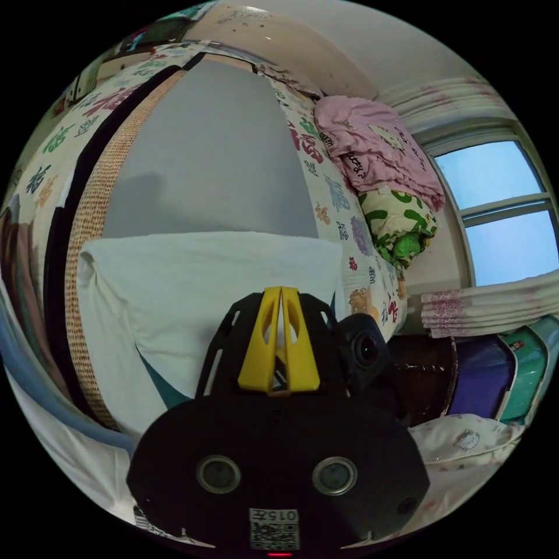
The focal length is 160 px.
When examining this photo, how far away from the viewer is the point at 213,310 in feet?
0.703

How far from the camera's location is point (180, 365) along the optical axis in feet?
0.562

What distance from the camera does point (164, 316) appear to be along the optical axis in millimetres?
175

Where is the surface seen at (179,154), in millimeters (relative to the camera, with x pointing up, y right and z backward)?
(232, -180, -197)

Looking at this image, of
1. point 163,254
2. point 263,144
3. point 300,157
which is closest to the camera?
point 163,254

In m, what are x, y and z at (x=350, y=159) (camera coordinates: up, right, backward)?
(0.549, 0.303, -0.549)

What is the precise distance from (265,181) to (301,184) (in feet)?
0.408

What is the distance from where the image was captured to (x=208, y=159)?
0.759 feet

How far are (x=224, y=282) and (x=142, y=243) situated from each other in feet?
0.433

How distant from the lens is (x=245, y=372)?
64mm

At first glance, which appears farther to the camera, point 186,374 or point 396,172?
point 396,172

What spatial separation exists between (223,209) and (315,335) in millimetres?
247

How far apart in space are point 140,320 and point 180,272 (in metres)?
0.084

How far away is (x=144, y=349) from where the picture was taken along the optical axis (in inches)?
5.89

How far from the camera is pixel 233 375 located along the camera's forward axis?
6.2cm

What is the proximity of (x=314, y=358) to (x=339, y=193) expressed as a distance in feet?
2.051

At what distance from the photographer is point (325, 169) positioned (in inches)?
19.64

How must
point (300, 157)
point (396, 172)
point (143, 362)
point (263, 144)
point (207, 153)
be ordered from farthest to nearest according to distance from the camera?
point (396, 172), point (300, 157), point (263, 144), point (207, 153), point (143, 362)

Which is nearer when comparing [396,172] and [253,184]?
[253,184]

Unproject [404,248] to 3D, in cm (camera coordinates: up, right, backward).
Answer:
(19.2, 65.4, -69.9)

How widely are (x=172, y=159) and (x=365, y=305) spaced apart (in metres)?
0.637

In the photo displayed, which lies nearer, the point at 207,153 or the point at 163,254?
the point at 163,254

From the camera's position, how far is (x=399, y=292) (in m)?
0.811
